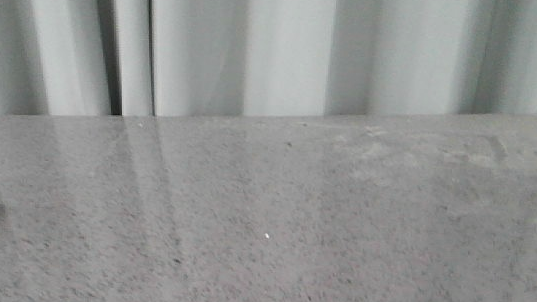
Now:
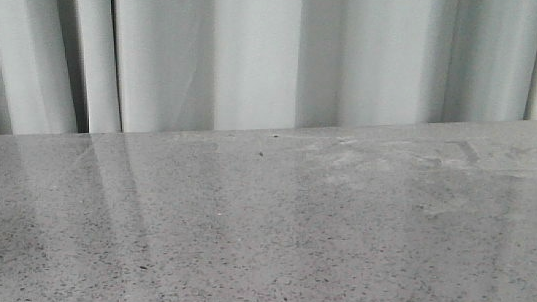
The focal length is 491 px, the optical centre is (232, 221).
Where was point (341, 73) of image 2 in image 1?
[373, 61]
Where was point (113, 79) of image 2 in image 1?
[147, 64]
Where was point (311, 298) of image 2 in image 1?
[334, 299]
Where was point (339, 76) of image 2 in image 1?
[371, 64]
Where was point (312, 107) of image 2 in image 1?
[342, 95]
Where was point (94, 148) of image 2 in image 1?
[128, 133]
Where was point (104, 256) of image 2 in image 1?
[141, 248]
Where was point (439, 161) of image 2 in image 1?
[467, 157]
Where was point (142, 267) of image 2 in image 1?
[176, 260]
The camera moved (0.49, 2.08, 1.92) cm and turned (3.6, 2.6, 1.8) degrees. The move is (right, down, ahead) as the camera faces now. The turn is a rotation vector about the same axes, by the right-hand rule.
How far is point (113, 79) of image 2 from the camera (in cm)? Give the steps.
In image 1: (147, 64)
Lens distortion: small
Without the rotation = (147, 64) rotated by (-3.6, -2.6, -1.8) degrees = (121, 99)
Disparity in y = 99 - 79 = 20 px
Pixels from centre = 99 - 221 = -122 px
Depth = (focal length * move down - pixels from centre * move ahead) / disparity = (491 * 2.08 - (-122) * 1.92) / 20 = (1021.28 - (-234.24)) / 20 = 1255.52 / 20 = 62.8 cm
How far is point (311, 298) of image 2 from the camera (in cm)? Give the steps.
In image 1: (334, 299)
Lens distortion: small
Without the rotation = (334, 299) rotated by (-3.6, -2.6, -1.8) degrees = (315, 327)
Disparity in y = 327 - 298 = 29 px
Pixels from centre = 327 - 221 = 106 px
Depth = (focal length * move down - pixels from centre * move ahead) / disparity = (491 * 2.08 - 106 * 1.92) / 29 = (1021.28 - 203.52) / 29 = 817.76 / 29 = 28.2 cm
